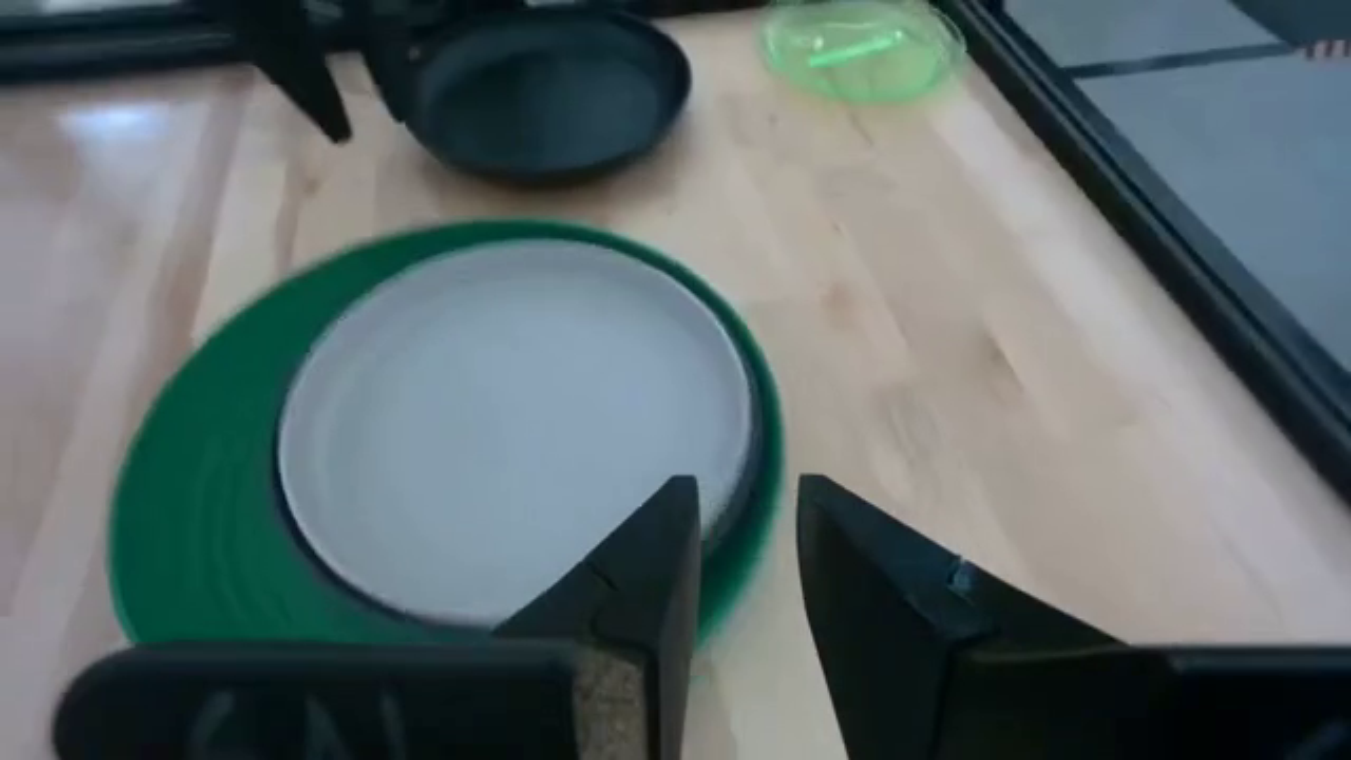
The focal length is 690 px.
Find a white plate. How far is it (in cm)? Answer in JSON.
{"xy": [522, 383], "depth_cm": 30.2}
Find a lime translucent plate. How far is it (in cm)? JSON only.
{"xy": [870, 51], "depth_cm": 51.8}
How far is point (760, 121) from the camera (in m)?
0.473
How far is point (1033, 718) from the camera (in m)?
0.047
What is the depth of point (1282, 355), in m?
0.341
